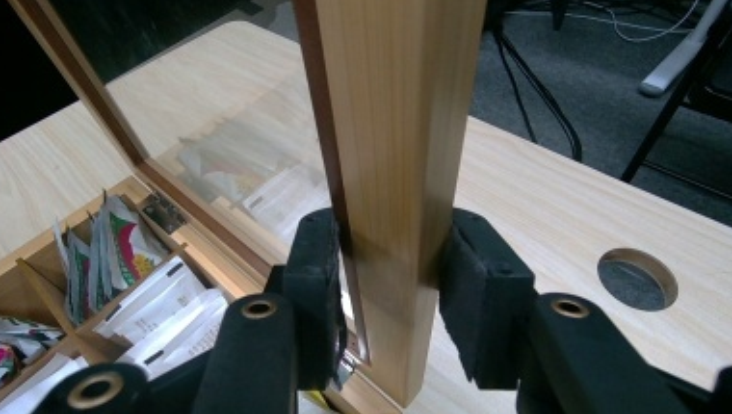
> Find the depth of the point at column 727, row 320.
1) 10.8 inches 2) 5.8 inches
1
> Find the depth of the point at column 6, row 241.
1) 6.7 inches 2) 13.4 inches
2
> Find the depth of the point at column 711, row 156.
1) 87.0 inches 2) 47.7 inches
2
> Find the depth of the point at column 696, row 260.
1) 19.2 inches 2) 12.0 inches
2
